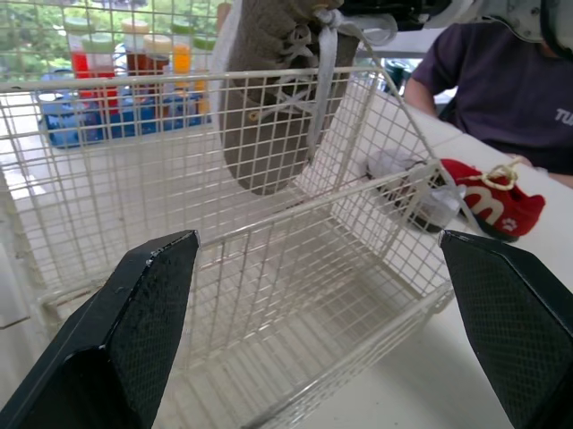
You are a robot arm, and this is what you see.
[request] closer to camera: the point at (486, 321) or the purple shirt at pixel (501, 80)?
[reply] the point at (486, 321)
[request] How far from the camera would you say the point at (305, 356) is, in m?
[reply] ~0.254 m
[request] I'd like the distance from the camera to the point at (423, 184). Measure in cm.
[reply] ~29.0 cm
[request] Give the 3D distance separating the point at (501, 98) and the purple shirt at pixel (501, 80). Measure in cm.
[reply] ~4.0 cm
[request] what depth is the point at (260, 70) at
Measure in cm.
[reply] ~21.1 cm
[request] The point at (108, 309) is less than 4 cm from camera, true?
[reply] no
